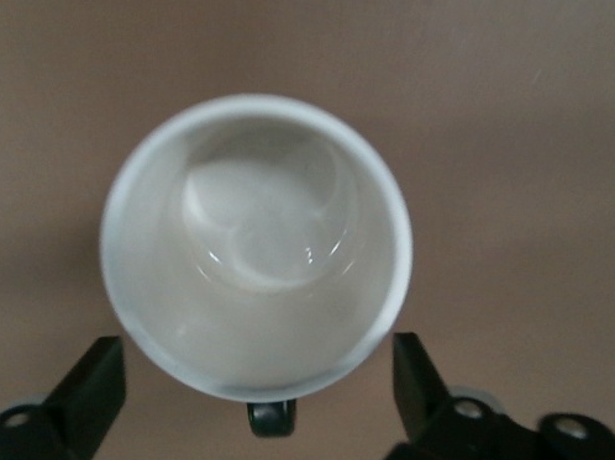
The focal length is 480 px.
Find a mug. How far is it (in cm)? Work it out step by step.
Pixel: (257, 242)
Endpoints: (146, 138), (366, 358)
Size in the image = √((366 − 146)² + (358 − 138)²) = 311 px
True size ≈ 13.5 cm
Distance from the camera = focal length × true size / size in the image = 480 × 13.5 / 311 = 20.8 cm
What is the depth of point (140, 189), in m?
0.203
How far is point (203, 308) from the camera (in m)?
0.207
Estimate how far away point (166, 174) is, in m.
0.216
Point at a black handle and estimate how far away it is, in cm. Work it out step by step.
Pixel: (272, 416)
Endpoints: (249, 421), (296, 418)
Size in the image = √((296 − 249)² + (421 − 418)²) = 47 px
True size ≈ 2.3 cm
Distance from the camera = focal length × true size / size in the image = 480 × 2.3 / 47 = 23.5 cm
